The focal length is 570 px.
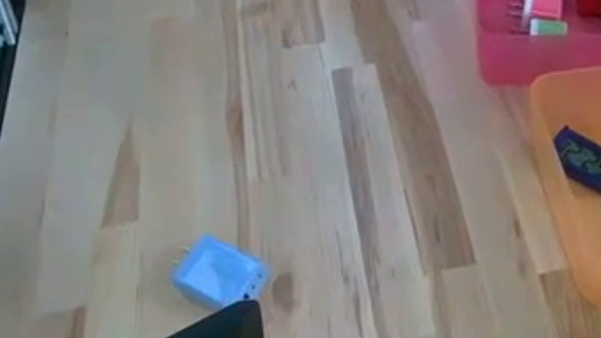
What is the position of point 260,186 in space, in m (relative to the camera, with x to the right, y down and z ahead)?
(-0.032, 0.016, 0.513)

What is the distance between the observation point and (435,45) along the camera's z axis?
57.0cm

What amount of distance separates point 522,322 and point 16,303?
15.68 inches

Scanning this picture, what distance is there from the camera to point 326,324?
0.430 m

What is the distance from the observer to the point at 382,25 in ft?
1.963

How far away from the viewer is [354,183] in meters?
0.496

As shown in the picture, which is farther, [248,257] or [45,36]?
[45,36]

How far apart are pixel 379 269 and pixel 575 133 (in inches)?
8.13

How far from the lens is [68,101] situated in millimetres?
612

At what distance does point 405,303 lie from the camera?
0.425 meters

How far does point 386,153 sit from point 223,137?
0.152 metres

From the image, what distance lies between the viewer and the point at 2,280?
19.97 inches

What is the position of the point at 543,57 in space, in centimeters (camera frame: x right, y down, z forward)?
(21.7, -10.1, 49.0)

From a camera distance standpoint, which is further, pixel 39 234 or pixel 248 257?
pixel 39 234

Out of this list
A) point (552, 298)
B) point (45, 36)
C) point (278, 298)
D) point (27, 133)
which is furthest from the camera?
point (45, 36)

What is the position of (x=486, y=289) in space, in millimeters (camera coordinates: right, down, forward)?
(144, 92, 418)

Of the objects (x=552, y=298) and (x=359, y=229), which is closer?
(x=552, y=298)

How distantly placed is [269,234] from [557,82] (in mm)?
268

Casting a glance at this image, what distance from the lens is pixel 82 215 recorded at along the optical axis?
1.741 ft

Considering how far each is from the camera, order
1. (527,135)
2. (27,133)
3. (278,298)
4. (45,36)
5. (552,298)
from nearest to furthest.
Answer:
(552,298)
(278,298)
(527,135)
(27,133)
(45,36)

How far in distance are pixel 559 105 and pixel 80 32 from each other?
0.498m

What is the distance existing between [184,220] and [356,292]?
163 millimetres

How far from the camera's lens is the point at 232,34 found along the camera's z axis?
62.8 cm
